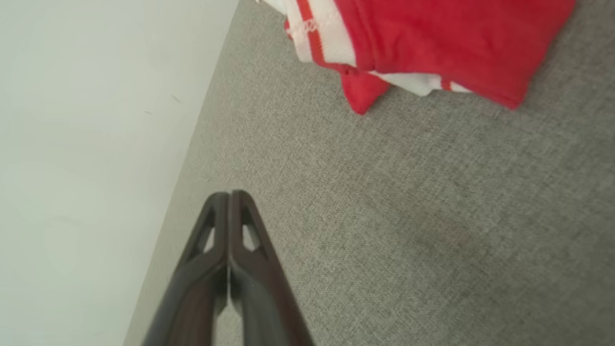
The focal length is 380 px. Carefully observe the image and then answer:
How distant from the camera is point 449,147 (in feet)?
0.50

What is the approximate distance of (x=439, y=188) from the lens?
15.3 cm

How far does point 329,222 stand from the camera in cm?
19.5

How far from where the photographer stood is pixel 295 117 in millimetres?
239

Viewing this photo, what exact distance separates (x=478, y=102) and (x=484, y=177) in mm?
28

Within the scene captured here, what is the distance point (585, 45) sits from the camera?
4.91 inches

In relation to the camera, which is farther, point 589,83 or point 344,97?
point 344,97

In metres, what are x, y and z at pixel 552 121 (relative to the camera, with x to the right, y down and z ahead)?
(0.074, -0.016, 0.128)

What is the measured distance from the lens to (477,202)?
0.14 m

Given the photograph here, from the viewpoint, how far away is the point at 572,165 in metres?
0.12

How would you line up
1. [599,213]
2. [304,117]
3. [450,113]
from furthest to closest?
[304,117], [450,113], [599,213]

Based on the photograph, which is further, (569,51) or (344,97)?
(344,97)

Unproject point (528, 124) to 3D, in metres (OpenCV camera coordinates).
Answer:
(0.070, -0.015, 0.133)

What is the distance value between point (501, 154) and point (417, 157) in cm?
3.3

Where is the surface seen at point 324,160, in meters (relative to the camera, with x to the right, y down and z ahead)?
(0.009, -0.007, 0.211)

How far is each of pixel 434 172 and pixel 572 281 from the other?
0.06 meters

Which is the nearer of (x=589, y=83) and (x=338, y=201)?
(x=589, y=83)

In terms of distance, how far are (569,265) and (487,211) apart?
0.03m

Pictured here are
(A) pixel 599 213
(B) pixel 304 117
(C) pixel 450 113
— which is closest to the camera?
(A) pixel 599 213

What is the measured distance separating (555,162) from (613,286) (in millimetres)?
36

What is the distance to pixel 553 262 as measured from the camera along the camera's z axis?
11.9 cm

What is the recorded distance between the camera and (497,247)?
0.432 feet

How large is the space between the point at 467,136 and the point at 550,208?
37 mm
